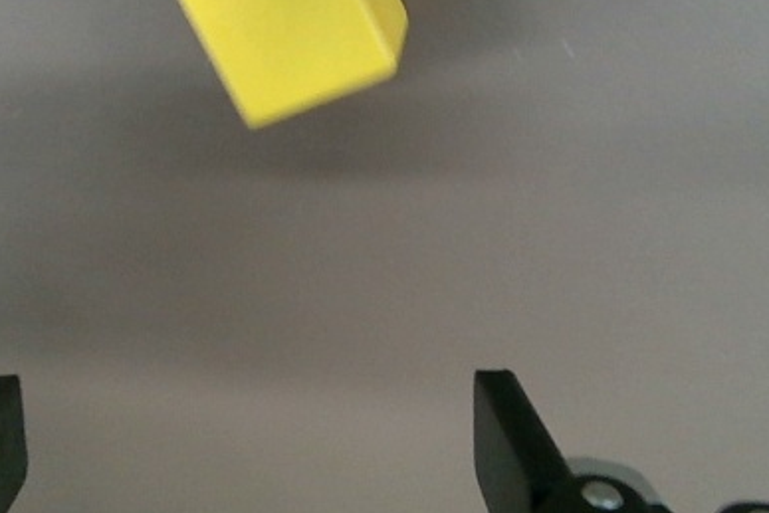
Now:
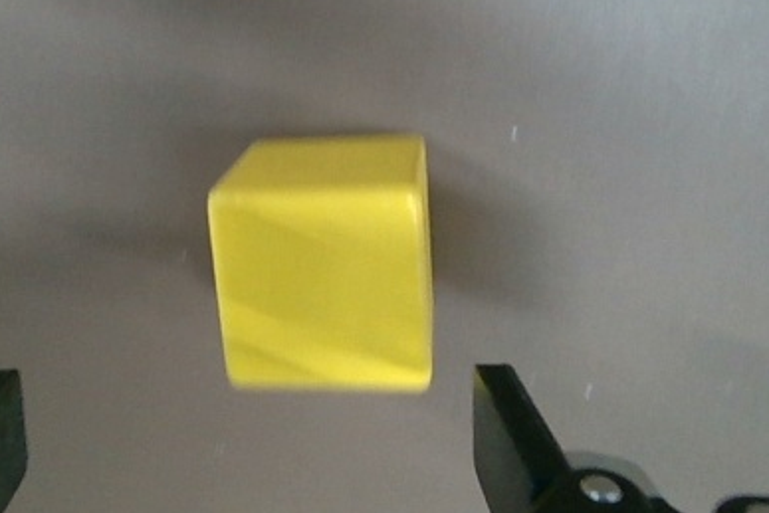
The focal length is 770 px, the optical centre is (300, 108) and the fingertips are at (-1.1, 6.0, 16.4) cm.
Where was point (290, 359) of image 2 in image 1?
[281, 81]
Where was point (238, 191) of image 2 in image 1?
out of view
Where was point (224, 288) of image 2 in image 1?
[213, 44]
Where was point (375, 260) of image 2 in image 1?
out of view
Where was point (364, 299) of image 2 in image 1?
[317, 19]
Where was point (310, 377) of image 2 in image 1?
[303, 91]
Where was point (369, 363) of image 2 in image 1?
[342, 67]
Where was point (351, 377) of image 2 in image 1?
[333, 83]
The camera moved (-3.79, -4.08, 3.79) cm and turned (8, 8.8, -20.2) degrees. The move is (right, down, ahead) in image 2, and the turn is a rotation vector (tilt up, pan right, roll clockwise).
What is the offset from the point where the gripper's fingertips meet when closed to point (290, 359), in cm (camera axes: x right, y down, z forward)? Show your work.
In image 1: (281, 81)
Lens distortion: small
With the camera's turn undone = (281, 81) rotated by (-8, -8.8, 20.2) degrees = (155, 161)
Parallax in y = 161 - 359 = -198 px
Pixels from centre = 161 - 108 = 53 px
Depth = (focal length * move down - pixels from centre * move ahead) / parallax = (770 * (-4.08) - 53 * 3.79) / (-198) = (-3141.6 - 200.87) / (-198) = -3342.47 / (-198) = 16.9 cm
Right of the camera = (x - centre x) * depth / focal length = (290 - 300) * 16.9 / 770 = -0.2 cm
Down from the camera = (y - centre y) * depth / focal length = (359 - 108) * 16.9 / 770 = 5.5 cm
From the fingertips = (right, down, depth) - fingertips = (-0.2, 5.5, 16.9) - (-1.1, 6.0, 16.4) = (0.9, -0.5, 0.5) cm
Is that point where the fingertips would close? maybe
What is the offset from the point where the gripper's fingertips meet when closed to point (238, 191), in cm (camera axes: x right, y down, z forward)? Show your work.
In image 1: out of view, so can't triangulate
Depth: about 17.5 cm
Right of the camera = (x - centre x) * depth / focal length = (238 - 300) * 17.5 / 770 = -1.4 cm
Down from the camera = (y - centre y) * depth / focal length = (191 - 108) * 17.5 / 770 = 1.9 cm
From the fingertips = (right, down, depth) - fingertips = (-1.4, 1.9, 17.5) - (-1.1, 6.0, 16.4) = (-0.3, -4.1, 1.1) cm
Is that point where the fingertips would close? no
